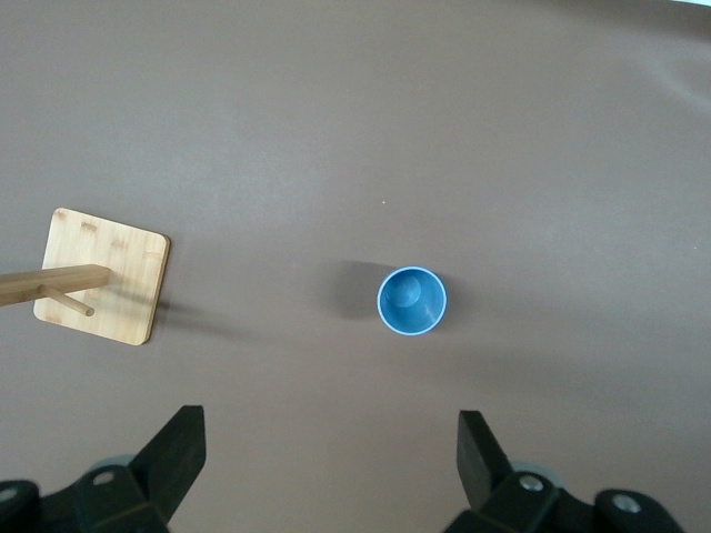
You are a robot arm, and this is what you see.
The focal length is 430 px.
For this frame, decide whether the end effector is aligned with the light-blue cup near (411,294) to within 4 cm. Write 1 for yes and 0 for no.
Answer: 0
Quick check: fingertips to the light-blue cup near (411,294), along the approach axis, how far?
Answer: 42.6 cm
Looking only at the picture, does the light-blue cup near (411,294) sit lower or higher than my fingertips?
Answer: higher
